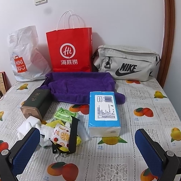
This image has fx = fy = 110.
- Quick one: depth of the black strap near 73,134?
- The camera sees the black strap near 73,134 at a depth of 28 cm.
- How much farther from the camera is pixel 142,15 than the blue tissue pack near 104,113?
- In this image, pixel 142,15 is behind the blue tissue pack near 104,113 by roughly 20 cm.
- what depth is the fruit-print pouch near 60,134 at
- The camera sees the fruit-print pouch near 60,134 at a depth of 26 cm.
- Relative to the camera, is pixel 18,115 nearer than pixel 14,132?
- Nope
- quick q: pixel 123,146 under 40 cm from the cam?
- Yep
- Pixel 167,110 closer than pixel 172,147?
- Nope
- how about pixel 97,29, is it farther than 110 cm from the camera
- Nope
